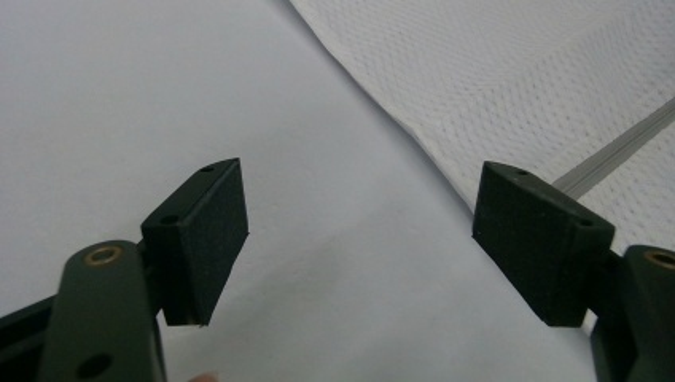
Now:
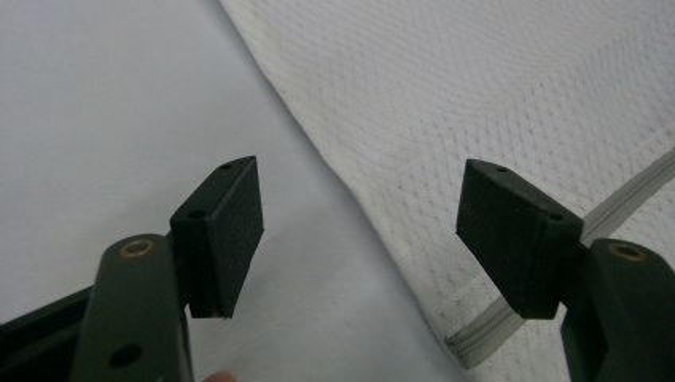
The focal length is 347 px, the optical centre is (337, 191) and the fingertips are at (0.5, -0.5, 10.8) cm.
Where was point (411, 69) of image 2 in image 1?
[443, 50]
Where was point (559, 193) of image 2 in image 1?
[573, 135]
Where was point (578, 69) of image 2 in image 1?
[577, 48]
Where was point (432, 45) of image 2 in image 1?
[458, 34]
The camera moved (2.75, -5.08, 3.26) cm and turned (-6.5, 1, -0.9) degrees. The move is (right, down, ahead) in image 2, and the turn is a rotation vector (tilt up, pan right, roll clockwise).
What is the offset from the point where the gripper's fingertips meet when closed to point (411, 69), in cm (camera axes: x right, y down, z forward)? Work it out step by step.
Match in image 1: (443, 50)
Lens distortion: small
With the camera's turn undone = (443, 50) rotated by (6.5, -1, 0.9) degrees = (445, 4)
Parallax in y = 4 − 69 = -65 px
Pixels from centre = 4 − 191 = -187 px
Depth = (focal length × move down − pixels from centre × move ahead) / parallax = (347 × (-5.08) − (-187) × 3.26) / (-65) = (-1762.76 − (-609.62)) / (-65) = -1153.14 / (-65) = 17.7 cm
Right of the camera = (x − centre x) × depth / focal length = (411 − 337) × 17.7 / 347 = 3.8 cm
Down from the camera = (y − centre y) × depth / focal length = (69 − 191) × 17.7 / 347 = -6.2 cm
From the fingertips = (right, down, depth) − fingertips = (3.8, -6.2, 17.7) − (0.5, -0.5, 10.8) = (3.3, -5.7, 6.9) cm
Between the fingers? no
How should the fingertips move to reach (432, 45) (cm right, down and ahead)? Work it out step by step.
Match in image 1: (458, 34)
Lens distortion: small
With the camera's turn undone = (458, 34) rotated by (6.5, -1, 0.9) degrees = (461, -13)
Parallax in y = -13 − 45 = -58 px
Pixels from centre = -13 − 191 = -204 px
Depth = (focal length × move down − pixels from centre × move ahead) / parallax = (347 × (-5.08) − (-204) × 3.26) / (-58) = (-1762.76 − (-665.04)) / (-58) = -1097.72 / (-58) = 18.9 cm
Right of the camera = (x − centre x) × depth / focal length = (432 − 337) × 18.9 / 347 = 5.2 cm
Down from the camera = (y − centre y) × depth / focal length = (45 − 191) × 18.9 / 347 = -8.0 cm
From the fingertips = (right, down, depth) − fingertips = (5.2, -8.0, 18.9) − (0.5, -0.5, 10.8) = (4.7, -7.5, 8.1) cm
Between the fingers? no
